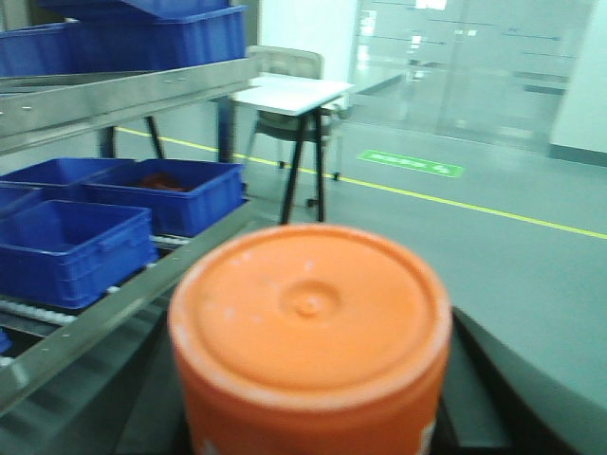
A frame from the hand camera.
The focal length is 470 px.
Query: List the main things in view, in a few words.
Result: Orange object, blue bins, metal racks, table, chair
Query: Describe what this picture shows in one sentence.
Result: A blurry orange object with a rounded top fills the lower foreground, in front of an indoor space with blue bins on metal conveyor-like racks, a small white-topped table, a chair and a grey floor with a yellow line.
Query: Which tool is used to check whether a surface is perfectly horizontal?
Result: A spirit level
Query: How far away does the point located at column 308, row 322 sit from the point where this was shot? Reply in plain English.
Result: Approximately 0.08 m.
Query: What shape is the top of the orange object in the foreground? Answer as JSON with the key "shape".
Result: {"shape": "round"}
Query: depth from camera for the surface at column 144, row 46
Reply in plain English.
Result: Looks like 1.38 m.
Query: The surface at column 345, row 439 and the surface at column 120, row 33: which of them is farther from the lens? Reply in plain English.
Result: It's the surface at column 120, row 33.
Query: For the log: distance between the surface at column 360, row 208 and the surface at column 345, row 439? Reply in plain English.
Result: It's about 3.58 m.
